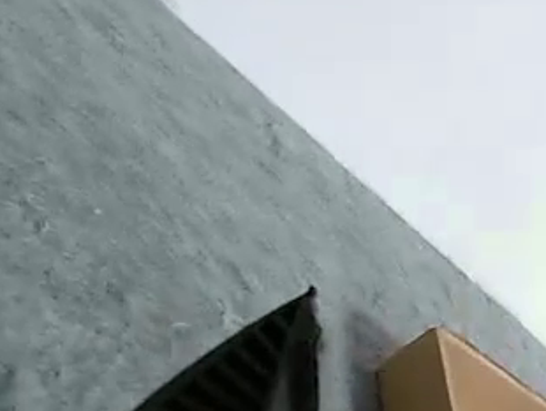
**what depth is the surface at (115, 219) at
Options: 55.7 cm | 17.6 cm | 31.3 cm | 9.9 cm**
31.3 cm

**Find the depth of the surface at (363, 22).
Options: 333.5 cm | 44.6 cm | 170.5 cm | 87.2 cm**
44.6 cm

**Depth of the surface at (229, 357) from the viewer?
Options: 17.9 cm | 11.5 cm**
11.5 cm

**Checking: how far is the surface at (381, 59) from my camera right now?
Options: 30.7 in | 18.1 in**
18.1 in

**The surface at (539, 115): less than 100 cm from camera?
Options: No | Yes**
Yes

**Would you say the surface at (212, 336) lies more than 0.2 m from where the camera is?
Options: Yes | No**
Yes

